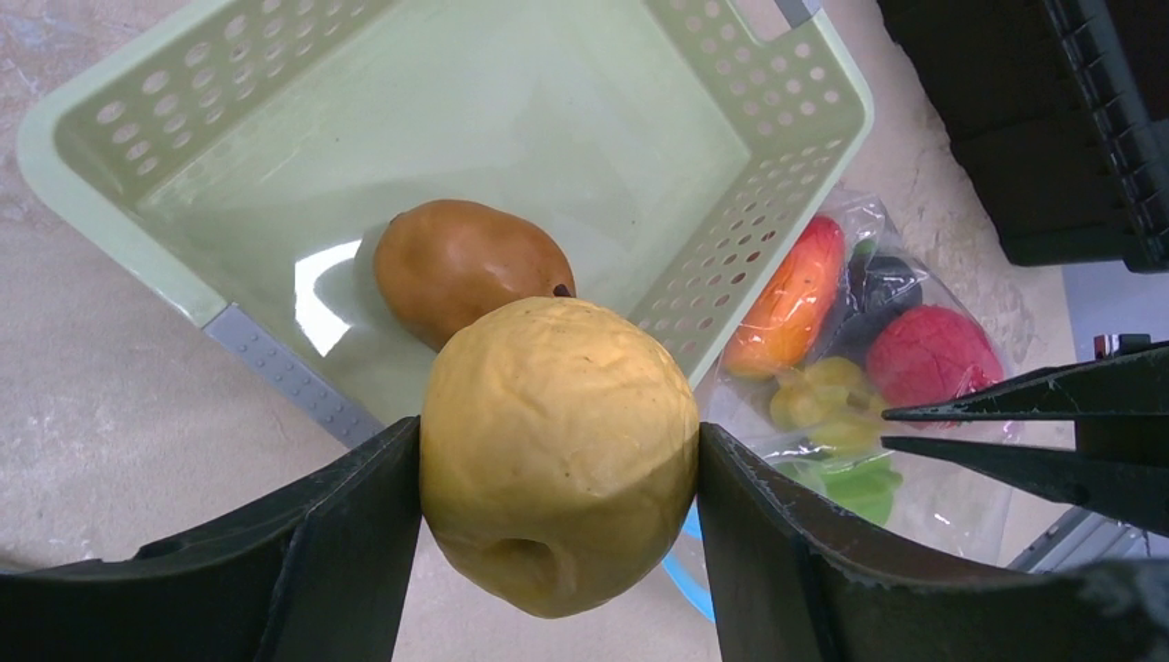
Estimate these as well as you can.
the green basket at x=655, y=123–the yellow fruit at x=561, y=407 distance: 0.269 meters.
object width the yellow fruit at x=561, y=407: 0.059 meters.
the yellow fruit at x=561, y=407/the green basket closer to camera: The yellow fruit.
